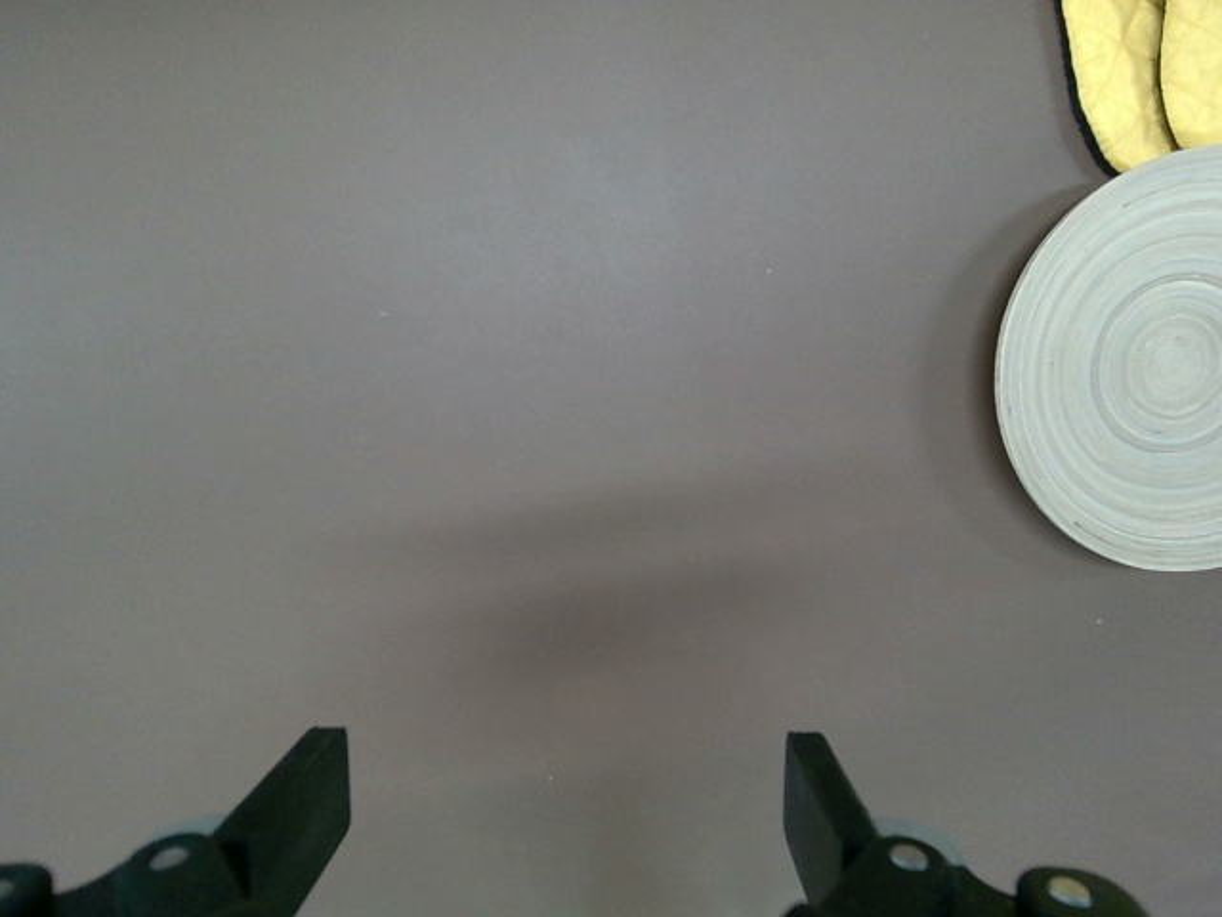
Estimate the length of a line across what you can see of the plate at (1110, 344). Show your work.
Actual size ≈ 26.5 cm
Edge pixels: (1108, 184), (1108, 556)
Apparent size = 556 - 184 = 372 px
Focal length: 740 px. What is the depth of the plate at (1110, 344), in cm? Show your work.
Distance = focal length * actual size / apparent size = 740 * 26.5 / 372 = 52.7 cm
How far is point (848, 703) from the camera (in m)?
0.592
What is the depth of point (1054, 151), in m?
0.526
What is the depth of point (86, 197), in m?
0.518
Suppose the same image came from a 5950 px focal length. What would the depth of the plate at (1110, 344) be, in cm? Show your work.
Distance = focal length * actual size / apparent size = 5950 * 26.5 / 372 = 423.9 cm
